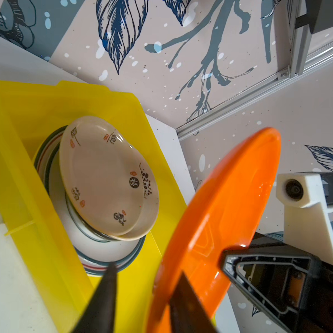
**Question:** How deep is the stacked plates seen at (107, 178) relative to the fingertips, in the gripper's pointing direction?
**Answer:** Around 16.7 centimeters forward.

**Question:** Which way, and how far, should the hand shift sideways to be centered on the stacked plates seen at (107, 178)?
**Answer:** Looks like 4.6 centimeters to the left.

